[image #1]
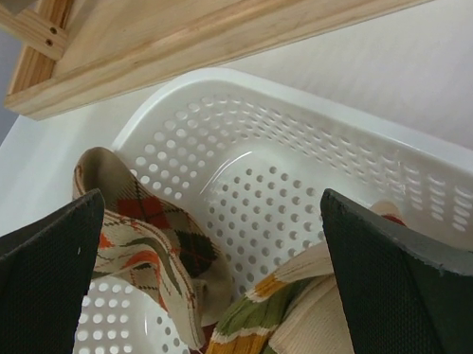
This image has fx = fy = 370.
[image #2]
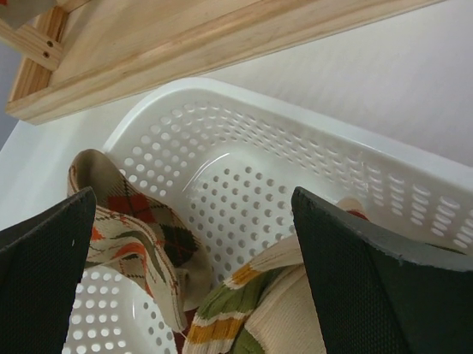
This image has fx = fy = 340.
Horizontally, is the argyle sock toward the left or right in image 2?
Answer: left
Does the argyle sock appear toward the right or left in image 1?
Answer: left
